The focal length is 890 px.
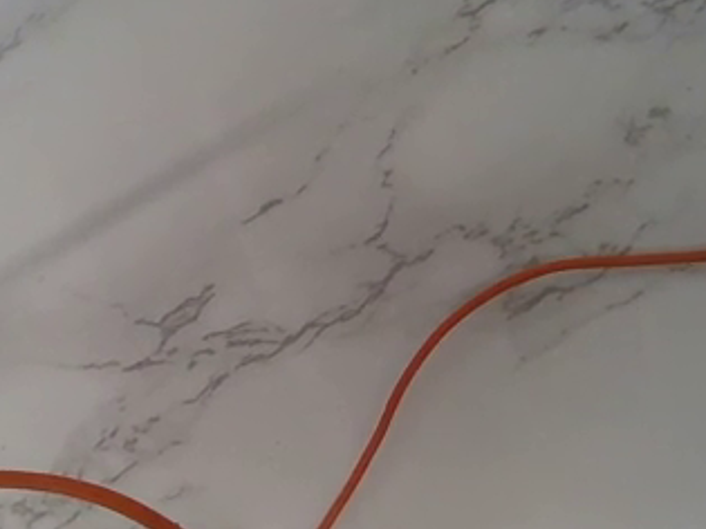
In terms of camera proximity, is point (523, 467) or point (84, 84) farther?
point (84, 84)

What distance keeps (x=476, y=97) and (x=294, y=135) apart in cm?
3.4

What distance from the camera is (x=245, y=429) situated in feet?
0.549

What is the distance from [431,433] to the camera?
0.160 m

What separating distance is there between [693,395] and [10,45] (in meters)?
0.152

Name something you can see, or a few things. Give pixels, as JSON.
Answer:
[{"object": "orange cable", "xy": [530, 274]}]

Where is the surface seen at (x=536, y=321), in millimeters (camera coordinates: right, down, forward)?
(31, 10, 158)

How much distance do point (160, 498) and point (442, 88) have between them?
0.312ft

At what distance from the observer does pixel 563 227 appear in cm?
15.9

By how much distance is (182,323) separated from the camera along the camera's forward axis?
6.80 inches

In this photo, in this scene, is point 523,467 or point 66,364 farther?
point 66,364

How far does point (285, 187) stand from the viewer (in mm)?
171

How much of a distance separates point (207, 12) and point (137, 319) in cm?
6.3

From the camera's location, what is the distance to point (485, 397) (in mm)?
159

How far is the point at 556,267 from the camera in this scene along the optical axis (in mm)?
157

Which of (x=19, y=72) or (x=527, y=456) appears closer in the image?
(x=527, y=456)

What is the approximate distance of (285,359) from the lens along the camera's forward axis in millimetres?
167

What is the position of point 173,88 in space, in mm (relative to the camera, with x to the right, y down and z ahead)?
(-37, -36, 178)
